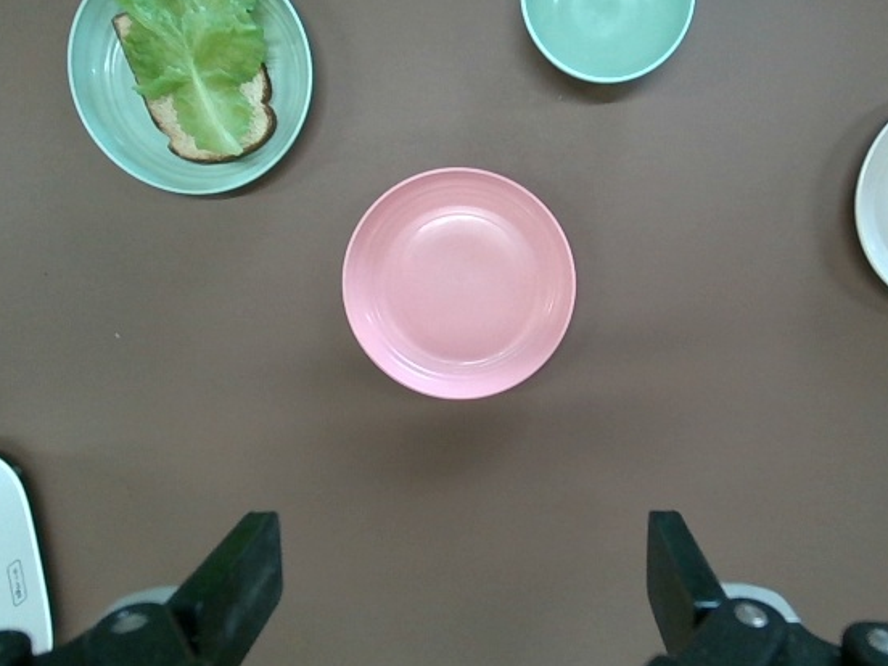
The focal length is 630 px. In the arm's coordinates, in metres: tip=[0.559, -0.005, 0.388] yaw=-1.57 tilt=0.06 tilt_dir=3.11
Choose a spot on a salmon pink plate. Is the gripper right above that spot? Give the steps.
Salmon pink plate: at (460, 282)
Where the gripper would land: (494, 296)
Error right in the image ~ -0.030 m
Error up in the image ~ 0.013 m
Image right, in the arm's axes = (cos(yaw), sin(yaw)) = (cos(-1.57), sin(-1.57)) = (0.001, -1.000)
Image up, in the arm's axes = (-sin(yaw), cos(yaw)) = (1.000, 0.001)
Move = error right * image right + error up * image up = -0.030 * (0.001, -1.000) + 0.013 * (1.000, 0.001) = (0.013, 0.030) m
Target = tip + move = (0.559, -0.005) + (0.013, 0.030) = (0.572, 0.025) m
Distance to move = sqrt(0.013**2 + 0.030**2) = 0.033 m
Lined up (within 0.02 m)? 0.033 >= 0.02, so no
